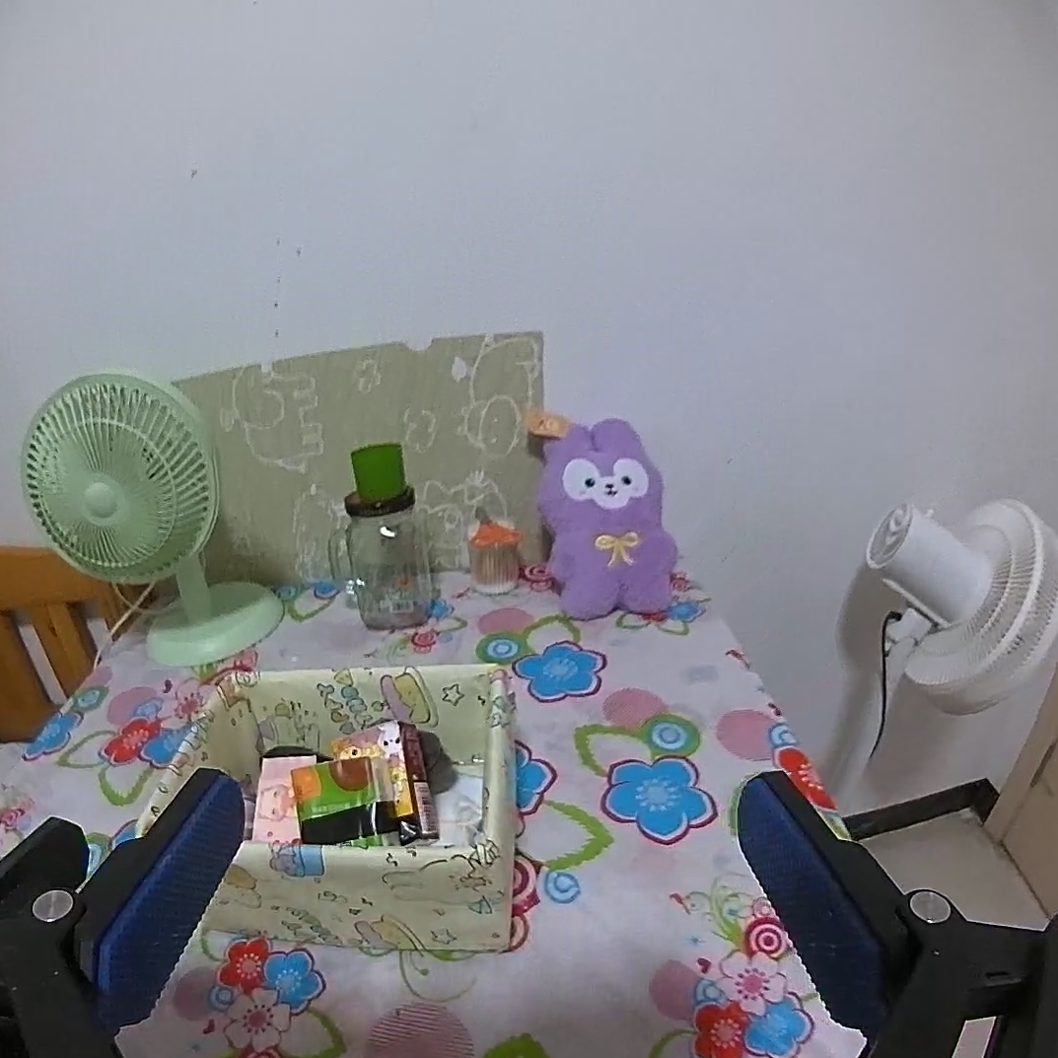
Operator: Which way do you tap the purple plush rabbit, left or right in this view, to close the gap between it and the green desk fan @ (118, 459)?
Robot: left
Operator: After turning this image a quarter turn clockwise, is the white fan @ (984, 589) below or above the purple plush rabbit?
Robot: below
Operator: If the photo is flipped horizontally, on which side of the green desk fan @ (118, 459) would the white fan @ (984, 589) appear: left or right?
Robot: left
